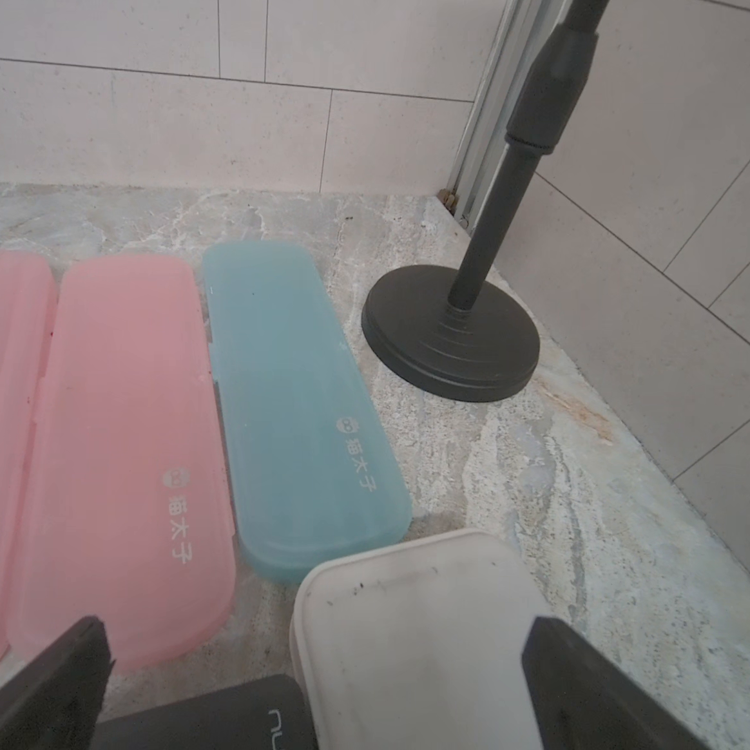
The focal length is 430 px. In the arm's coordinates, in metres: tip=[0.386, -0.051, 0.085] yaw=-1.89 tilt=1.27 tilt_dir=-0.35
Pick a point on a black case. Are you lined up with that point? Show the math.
Black case: pixel (211, 716)
Going straight down, the gripper lands at: (298, 701)
Error right in the image ≈ -0.026 m
Error up in the image ≈ -0.004 m
Image right, in the arm's axes = (cos(yaw), sin(yaw)) = (cos(-1.89), sin(-1.89)) = (-0.314, -0.949)
Image up, in the arm's axes = (-sin(yaw), cos(yaw)) = (0.949, -0.314)
Move = error right × image right + error up × image up = -0.026 × (-0.314, -0.949) + (-0.004) × (0.949, -0.314) = (0.004, 0.026) m
New position = tip + move = (0.386, -0.051) + (0.004, 0.026) = (0.390, -0.025) m
Length of the move = √(0.004² + 0.026²) = 0.026 m
Lined up (within 0.02 m)? 0.026 ≥ 0.02, so no
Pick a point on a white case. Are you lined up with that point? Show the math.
White case: pixel (410, 635)
Going straight down, the gripper lands at: (298, 701)
Error right in the image ≈ 0.039 m
Error up in the image ≈ 0.021 m
Image right, in the arm's axes = (cos(yaw), sin(yaw)) = (cos(-1.89), sin(-1.89)) = (-0.314, -0.949)
Image up, in the arm's axes = (-sin(yaw), cos(yaw)) = (0.949, -0.314)
Move = error right × image right + error up × image up = 0.039 × (-0.314, -0.949) + 0.021 × (0.949, -0.314) = (0.008, -0.044) m
New position = tip + move = (0.386, -0.051) + (0.008, -0.044) = (0.394, -0.095) m
Length of the move = √(0.008² + (-0.044)²) = 0.045 m
Lined up (within 0.02 m)? 0.045 ≥ 0.02, so no
